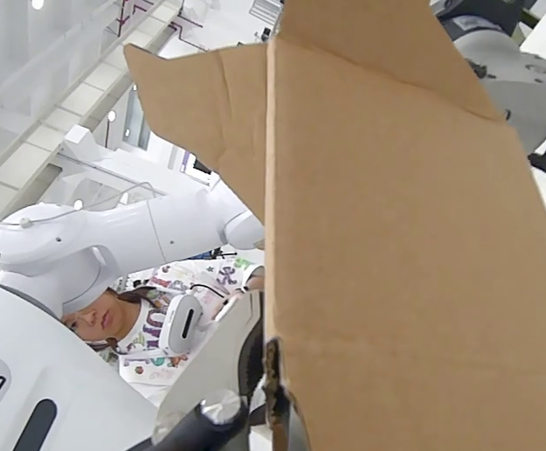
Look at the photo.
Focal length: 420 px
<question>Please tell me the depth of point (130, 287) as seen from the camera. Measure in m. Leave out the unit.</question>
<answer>1.068</answer>
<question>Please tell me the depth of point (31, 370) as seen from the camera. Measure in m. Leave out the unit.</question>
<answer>0.362</answer>
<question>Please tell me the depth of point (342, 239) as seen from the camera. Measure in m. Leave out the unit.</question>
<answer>0.082</answer>
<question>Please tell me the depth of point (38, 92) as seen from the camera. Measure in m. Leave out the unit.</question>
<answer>5.928</answer>
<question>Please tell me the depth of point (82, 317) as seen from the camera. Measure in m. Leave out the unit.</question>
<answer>0.954</answer>
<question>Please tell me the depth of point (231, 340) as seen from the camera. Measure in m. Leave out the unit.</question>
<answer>0.101</answer>
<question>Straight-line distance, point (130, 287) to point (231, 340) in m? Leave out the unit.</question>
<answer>1.039</answer>
